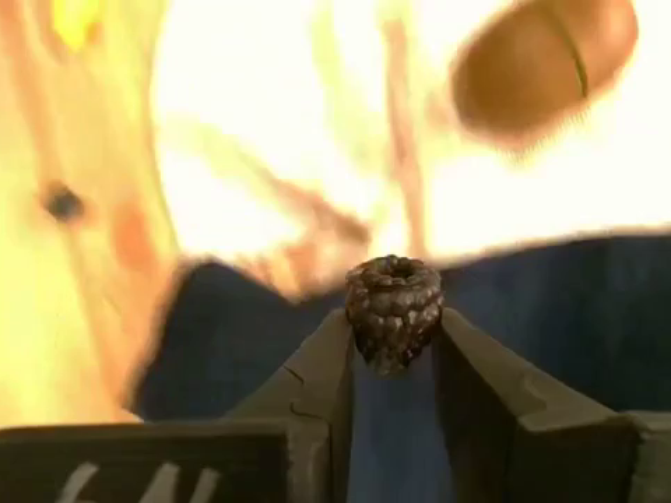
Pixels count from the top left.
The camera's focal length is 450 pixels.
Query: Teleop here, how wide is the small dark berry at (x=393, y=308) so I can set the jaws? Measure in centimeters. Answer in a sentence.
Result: It's about 2.1 cm across.
